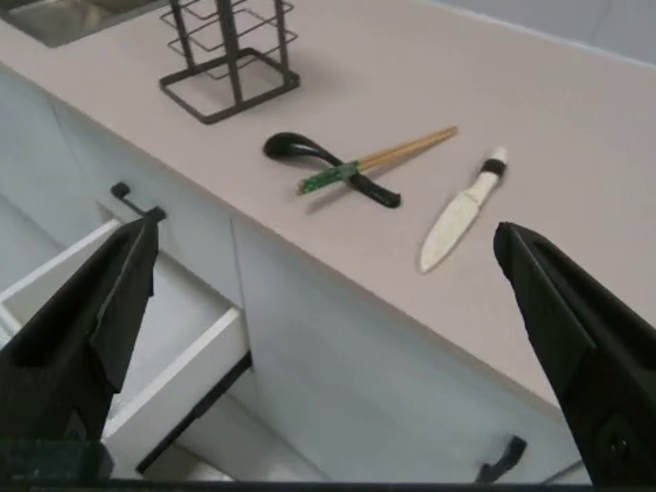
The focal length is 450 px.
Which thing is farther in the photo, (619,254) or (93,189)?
(93,189)

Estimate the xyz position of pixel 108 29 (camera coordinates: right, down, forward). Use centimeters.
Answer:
(-35.3, -34.9, 69.1)

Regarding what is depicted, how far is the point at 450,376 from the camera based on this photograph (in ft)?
1.483

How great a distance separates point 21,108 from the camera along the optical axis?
716 mm

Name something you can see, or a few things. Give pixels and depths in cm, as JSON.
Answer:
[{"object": "spoon", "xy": [325, 155], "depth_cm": 47.9}]

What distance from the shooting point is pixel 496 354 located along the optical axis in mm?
373

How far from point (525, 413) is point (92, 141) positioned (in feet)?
2.055

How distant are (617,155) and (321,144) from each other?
375 mm

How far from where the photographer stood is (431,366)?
0.461m

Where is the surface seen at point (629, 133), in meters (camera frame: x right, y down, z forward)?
(0.403, -0.152, 0.629)

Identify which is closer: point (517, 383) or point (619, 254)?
point (517, 383)

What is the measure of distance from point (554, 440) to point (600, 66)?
0.612 metres

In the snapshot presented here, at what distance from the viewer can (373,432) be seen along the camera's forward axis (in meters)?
0.672

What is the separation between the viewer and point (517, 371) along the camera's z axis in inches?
14.36

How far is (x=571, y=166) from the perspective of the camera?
561 millimetres

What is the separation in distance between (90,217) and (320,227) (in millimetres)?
644

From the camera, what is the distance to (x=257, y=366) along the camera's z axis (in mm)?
808

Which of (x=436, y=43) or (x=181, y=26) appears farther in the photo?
(x=436, y=43)
